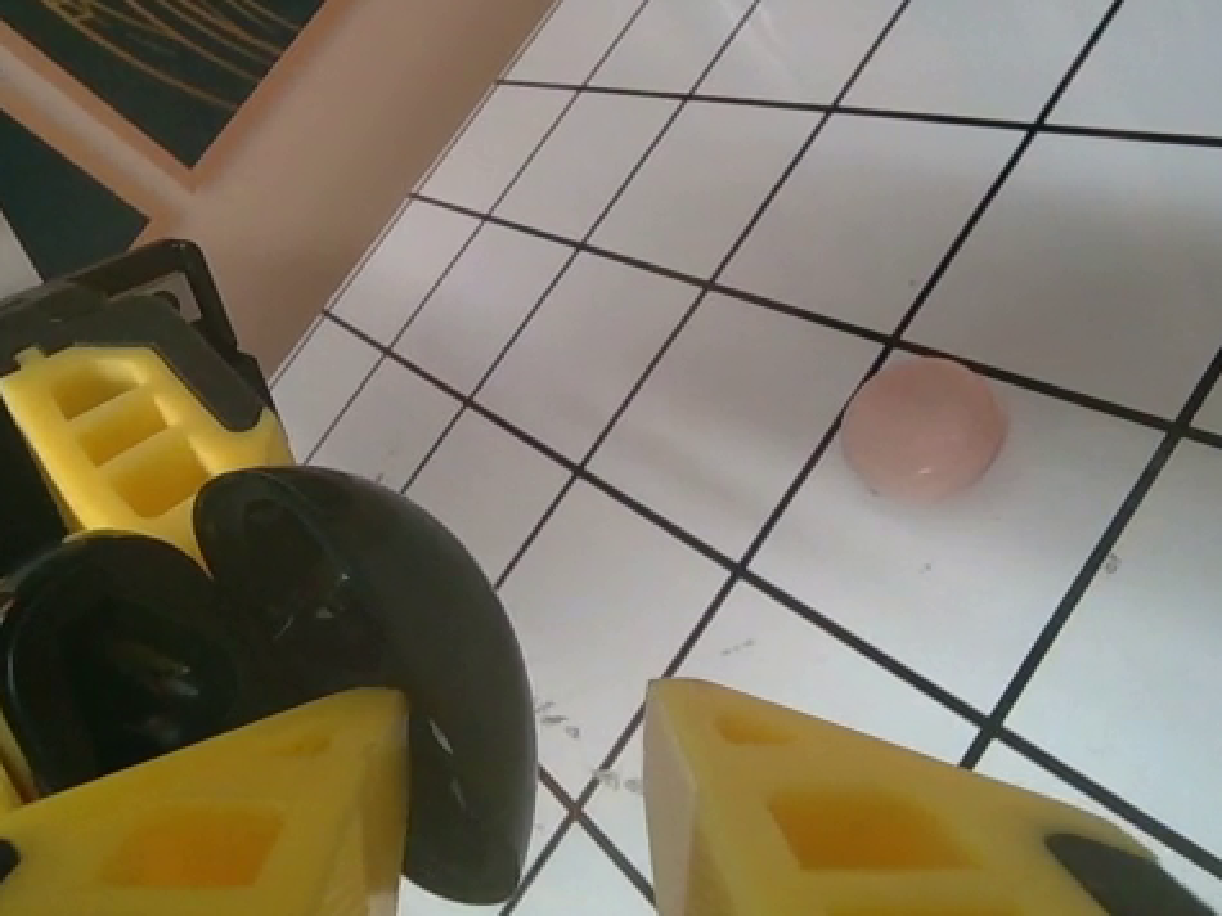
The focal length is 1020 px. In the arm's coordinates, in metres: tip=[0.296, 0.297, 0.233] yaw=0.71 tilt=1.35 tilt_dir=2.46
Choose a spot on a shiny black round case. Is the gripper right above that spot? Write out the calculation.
Shiny black round case: pixel (379, 611)
Going straight down, the gripper lands at: (526, 735)
Offset right in the image: about -0.001 m
Offset up in the image: about 0.005 m
Image right, in the arm's axes = (cos(yaw), sin(yaw)) = (cos(0.71), sin(0.71)) = (0.758, 0.652)
Image up, in the arm's axes = (-sin(yaw), cos(yaw)) = (-0.652, 0.758)
Move = offset right * image right + offset up * image up = -0.001 * (0.758, 0.652) + 0.005 * (-0.652, 0.758) = (-0.004, 0.003) m
Goal = tip + move = (0.296, 0.297) + (-0.004, 0.003) = (0.292, 0.300) m
Distance to move = sqrt((-0.004)^2 + 0.003^2) = 0.005 m
Lined up (within 0.02 m)? 0.005 < 0.02, so yes
